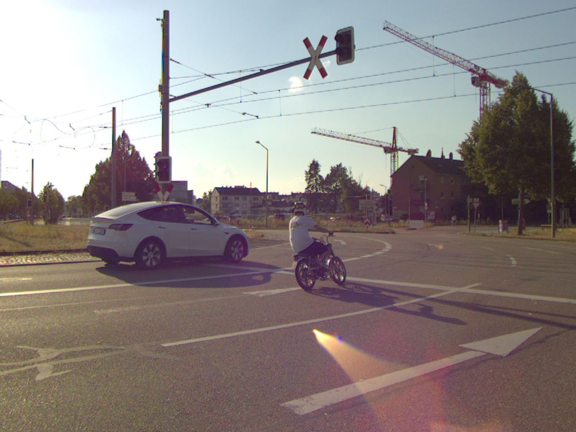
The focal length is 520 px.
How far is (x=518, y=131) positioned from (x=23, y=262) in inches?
1517

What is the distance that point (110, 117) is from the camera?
120 feet

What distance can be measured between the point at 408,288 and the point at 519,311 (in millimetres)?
2089

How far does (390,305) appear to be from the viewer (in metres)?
8.34

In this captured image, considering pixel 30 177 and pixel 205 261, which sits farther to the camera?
pixel 30 177

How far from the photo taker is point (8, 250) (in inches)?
542

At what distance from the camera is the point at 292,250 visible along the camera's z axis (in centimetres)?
1014

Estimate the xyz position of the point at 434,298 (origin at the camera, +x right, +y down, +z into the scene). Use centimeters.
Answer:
(239, 132, 925)

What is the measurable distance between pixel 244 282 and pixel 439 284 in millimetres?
3797

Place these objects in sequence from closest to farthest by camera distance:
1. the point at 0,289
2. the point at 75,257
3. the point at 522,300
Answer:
the point at 0,289 → the point at 522,300 → the point at 75,257

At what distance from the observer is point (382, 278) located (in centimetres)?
1136

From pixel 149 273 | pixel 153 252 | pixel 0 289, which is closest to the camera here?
pixel 0 289

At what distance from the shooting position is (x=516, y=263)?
15.8m

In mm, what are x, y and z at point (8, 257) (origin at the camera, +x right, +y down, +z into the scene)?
(-7254, 1050, 12618)

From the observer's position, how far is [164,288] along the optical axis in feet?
29.8

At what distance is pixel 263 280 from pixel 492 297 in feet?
13.3

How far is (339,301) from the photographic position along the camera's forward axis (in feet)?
28.0

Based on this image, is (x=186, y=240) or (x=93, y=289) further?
(x=186, y=240)

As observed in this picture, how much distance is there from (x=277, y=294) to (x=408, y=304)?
2084mm

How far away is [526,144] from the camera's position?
1608 inches

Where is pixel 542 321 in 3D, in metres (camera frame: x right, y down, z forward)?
(3.40, 1.36, 7.80)

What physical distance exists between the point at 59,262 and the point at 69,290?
4558mm

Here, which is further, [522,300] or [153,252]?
[153,252]
